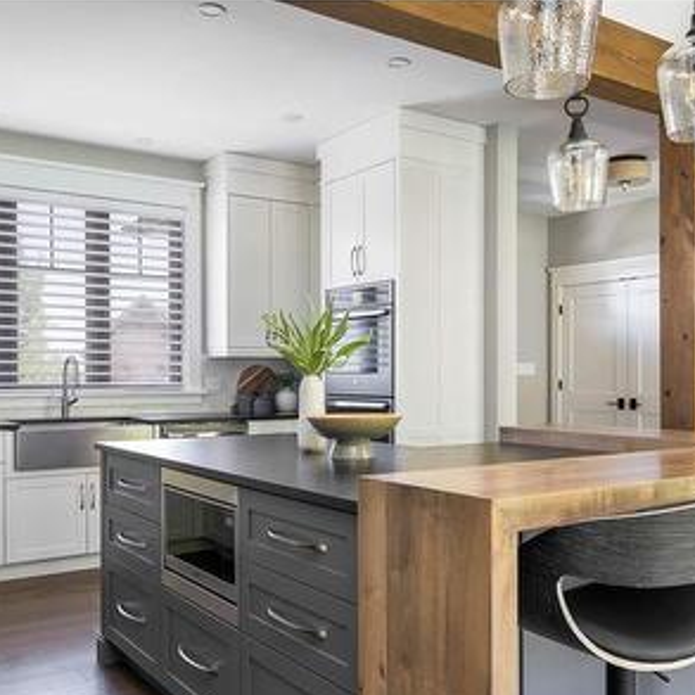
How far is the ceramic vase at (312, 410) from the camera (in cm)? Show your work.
Edge pixels: (312, 375), (312, 452)
Real size ~ 26.4 cm
Size in pixels = 452 - 375 = 77 px
Focal length ~ 810 px
Distance from the camera = focal length * real size / size in pixels = 810 * 26.4 / 77 = 277.7 cm
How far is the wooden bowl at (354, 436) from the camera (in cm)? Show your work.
Edge pixels: (308, 418), (400, 418)
Real size ~ 27.7 cm
Size in pixels = 400 - 308 = 92 px
Distance from the camera = focal length * real size / size in pixels = 810 * 27.7 / 92 = 243.9 cm
